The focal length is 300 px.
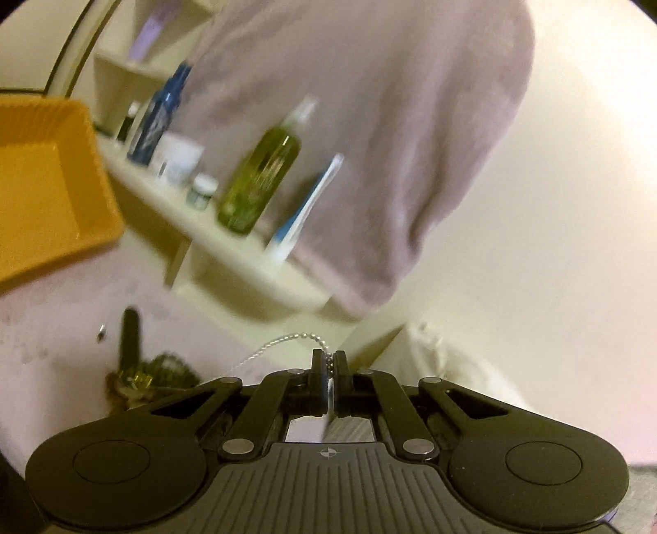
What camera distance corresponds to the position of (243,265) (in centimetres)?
31.7

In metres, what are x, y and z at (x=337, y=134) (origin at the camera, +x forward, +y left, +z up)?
(0.331, -0.013, 0.172)

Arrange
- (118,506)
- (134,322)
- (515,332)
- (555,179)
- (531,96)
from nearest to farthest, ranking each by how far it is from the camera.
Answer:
(118,506) < (134,322) < (531,96) < (555,179) < (515,332)

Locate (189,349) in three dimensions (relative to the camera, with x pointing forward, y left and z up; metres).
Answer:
(0.291, 0.143, -0.071)

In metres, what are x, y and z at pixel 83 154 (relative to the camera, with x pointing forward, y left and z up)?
(0.273, 0.308, 0.162)

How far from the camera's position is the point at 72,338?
0.658 feet

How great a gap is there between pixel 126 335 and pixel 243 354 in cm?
14.0

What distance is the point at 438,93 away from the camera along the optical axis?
0.291 metres

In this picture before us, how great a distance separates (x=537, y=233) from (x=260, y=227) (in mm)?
387

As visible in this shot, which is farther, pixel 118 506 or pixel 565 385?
pixel 565 385

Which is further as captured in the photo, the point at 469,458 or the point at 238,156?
the point at 238,156

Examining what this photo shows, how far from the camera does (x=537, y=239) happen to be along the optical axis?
14.38 inches

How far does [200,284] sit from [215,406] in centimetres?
36.3

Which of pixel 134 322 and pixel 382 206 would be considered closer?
pixel 134 322

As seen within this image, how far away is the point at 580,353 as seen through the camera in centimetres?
40.9

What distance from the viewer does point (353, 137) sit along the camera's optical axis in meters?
0.329

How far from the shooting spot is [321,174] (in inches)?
13.73

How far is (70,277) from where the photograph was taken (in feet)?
0.801

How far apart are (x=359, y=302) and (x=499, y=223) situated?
22.3 cm

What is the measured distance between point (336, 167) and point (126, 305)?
0.273 meters

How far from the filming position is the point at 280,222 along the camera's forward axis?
0.373 meters

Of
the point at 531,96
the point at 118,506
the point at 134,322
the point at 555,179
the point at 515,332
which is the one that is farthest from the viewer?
the point at 515,332

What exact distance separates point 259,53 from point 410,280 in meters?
0.372
